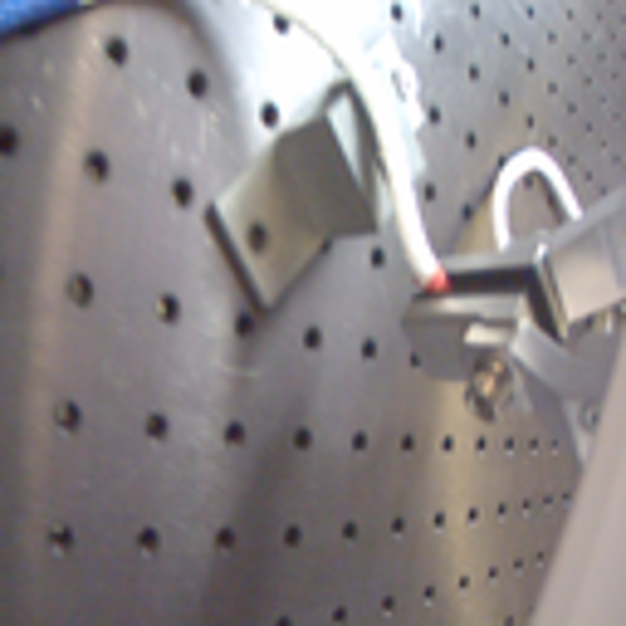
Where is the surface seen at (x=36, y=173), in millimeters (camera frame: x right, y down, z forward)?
(-71, -27, 116)

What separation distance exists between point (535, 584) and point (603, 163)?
0.212 m

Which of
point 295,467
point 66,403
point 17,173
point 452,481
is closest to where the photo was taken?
point 17,173

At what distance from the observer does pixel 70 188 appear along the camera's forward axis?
0.121 metres

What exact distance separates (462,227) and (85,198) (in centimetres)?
15.2

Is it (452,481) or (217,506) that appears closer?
(217,506)

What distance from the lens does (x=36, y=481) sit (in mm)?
118

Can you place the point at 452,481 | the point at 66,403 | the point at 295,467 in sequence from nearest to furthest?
the point at 66,403 < the point at 295,467 < the point at 452,481

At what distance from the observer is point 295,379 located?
0.166 m

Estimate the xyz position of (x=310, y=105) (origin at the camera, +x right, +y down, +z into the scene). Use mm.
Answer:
(-2, -51, 161)

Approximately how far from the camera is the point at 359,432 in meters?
0.187

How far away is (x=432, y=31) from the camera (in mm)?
201

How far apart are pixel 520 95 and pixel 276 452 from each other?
185 mm

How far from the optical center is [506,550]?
0.247 metres

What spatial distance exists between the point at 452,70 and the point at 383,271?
0.079 m

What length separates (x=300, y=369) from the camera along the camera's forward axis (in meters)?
0.166

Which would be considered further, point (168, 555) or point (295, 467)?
point (295, 467)

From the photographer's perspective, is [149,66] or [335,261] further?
[335,261]

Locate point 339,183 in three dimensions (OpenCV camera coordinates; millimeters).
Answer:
(6, -29, 145)

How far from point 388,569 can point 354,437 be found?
0.045m

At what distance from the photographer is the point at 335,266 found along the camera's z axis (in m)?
0.173

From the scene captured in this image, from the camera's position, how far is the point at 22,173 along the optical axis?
4.46 inches

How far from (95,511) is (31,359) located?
35mm
